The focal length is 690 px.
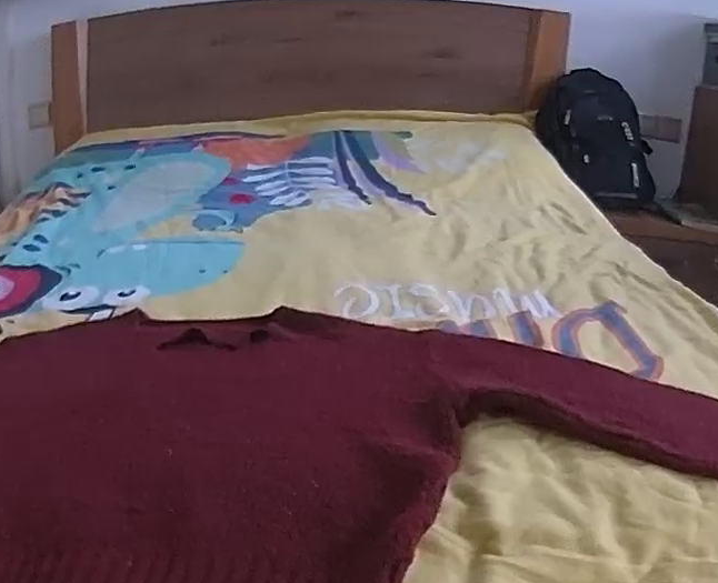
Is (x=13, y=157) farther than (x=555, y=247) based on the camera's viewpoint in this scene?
Yes

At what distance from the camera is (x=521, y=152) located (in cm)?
175.4

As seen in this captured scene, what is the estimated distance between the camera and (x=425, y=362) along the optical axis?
0.653m

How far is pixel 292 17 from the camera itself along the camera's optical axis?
1.982 metres

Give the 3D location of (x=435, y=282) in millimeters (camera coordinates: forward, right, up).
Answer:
(928, 101, 12)

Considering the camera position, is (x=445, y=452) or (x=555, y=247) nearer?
(x=445, y=452)

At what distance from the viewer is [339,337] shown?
710 mm

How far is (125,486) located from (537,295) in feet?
1.961

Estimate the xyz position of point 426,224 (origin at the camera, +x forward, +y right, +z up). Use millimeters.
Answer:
(1244, 118, 122)

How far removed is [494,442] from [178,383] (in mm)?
295

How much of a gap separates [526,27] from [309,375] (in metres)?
1.705

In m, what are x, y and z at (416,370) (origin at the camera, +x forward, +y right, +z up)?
(0.636, 0.053, -0.074)

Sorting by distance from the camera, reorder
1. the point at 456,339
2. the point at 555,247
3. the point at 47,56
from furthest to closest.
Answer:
the point at 47,56 > the point at 555,247 > the point at 456,339

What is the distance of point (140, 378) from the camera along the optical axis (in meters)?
0.638

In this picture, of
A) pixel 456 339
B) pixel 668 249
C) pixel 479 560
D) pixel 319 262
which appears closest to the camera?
pixel 479 560

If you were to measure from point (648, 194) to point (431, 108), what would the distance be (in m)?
0.688

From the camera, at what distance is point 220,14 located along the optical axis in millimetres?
1980

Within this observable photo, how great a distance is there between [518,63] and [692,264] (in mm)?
799

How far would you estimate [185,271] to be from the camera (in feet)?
3.199

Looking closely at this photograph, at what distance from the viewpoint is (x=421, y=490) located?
0.438 metres

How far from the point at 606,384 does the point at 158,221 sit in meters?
0.955

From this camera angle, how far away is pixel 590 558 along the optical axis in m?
0.409

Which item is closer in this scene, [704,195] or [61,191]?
[61,191]
